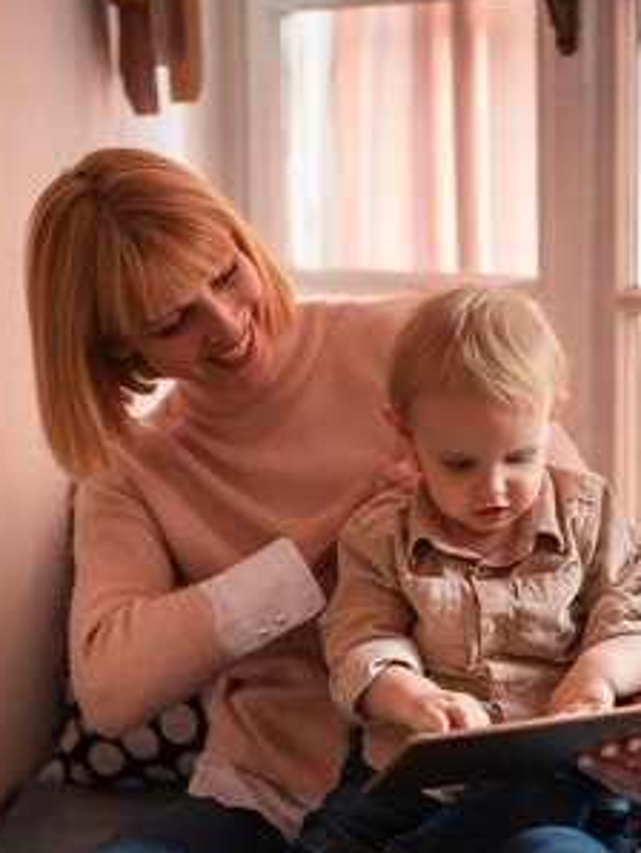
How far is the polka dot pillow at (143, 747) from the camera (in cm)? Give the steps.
Edges: (53, 743), (203, 741)
True size ≈ 19.1 cm
Apparent size = √((203 - 53)² + (743 - 741)²) = 150 px
Focal length ≈ 2010 px
Depth = focal length × true size / apparent size = 2010 × 19.1 / 150 = 255.9 cm
